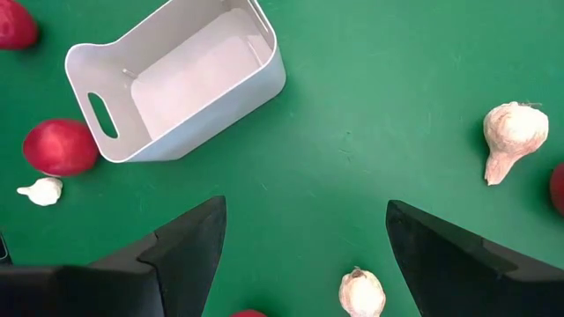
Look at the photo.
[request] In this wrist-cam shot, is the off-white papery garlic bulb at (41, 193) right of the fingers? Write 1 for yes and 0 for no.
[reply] 0
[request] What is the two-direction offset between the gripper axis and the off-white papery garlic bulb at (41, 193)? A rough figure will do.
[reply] left 12 inches, down 4 inches
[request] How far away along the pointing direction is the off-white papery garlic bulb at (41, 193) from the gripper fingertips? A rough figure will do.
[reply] ~9 inches
